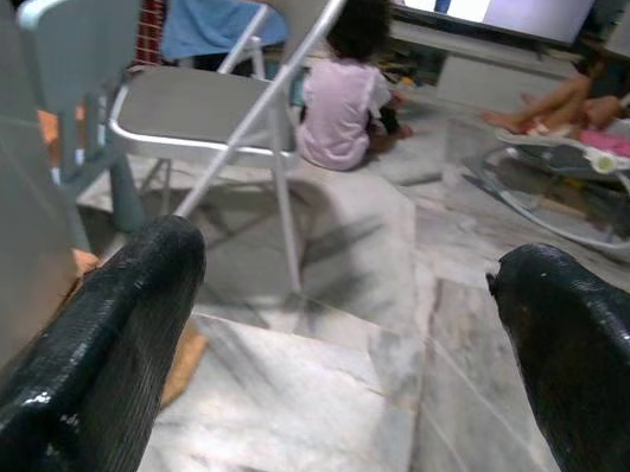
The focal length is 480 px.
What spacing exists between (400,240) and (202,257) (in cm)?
128.3

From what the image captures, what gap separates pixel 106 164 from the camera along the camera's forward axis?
1008 millimetres

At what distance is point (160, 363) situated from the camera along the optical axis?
8.1 centimetres

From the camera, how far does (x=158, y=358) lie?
0.079m

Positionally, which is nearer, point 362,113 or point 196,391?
point 196,391

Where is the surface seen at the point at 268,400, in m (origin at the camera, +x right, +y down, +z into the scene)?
(-0.091, 0.321, 0.933)

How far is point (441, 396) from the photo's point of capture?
1.003m

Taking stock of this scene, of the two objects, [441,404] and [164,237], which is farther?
[441,404]

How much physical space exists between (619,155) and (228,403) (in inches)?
50.82

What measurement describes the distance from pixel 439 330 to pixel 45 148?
889 mm

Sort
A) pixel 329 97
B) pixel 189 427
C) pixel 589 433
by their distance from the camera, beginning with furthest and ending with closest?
pixel 329 97 > pixel 189 427 > pixel 589 433

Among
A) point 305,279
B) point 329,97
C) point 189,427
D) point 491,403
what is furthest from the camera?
point 329,97

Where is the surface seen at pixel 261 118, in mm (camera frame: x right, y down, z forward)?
(-95, -209, 847)

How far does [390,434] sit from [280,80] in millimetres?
688

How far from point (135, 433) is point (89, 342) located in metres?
0.020

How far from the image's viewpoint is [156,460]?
81.7cm

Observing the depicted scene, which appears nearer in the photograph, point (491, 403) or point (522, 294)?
point (522, 294)

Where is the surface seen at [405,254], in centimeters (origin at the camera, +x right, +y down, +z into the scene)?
(24.5, 5.0, 131.4)

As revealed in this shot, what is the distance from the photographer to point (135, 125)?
0.872m

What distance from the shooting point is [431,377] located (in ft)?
3.389

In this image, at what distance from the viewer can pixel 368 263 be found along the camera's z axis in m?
1.264

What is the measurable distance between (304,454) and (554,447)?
86.7 cm

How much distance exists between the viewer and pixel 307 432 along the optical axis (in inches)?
35.43
